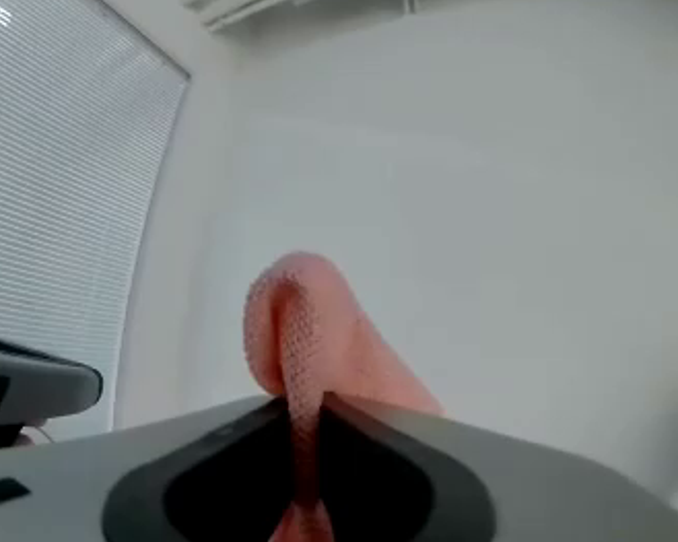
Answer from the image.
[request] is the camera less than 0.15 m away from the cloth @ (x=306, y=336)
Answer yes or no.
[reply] Yes.
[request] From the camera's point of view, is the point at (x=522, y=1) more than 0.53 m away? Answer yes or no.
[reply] Yes.
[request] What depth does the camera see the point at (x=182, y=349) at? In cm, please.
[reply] 136.1 cm from the camera.
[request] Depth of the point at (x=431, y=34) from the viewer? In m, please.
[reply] Estimated at 1.157 m.
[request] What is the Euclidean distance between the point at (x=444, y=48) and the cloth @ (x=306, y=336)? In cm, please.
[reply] 148.2 cm
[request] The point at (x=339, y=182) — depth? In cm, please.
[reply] 119.3 cm.
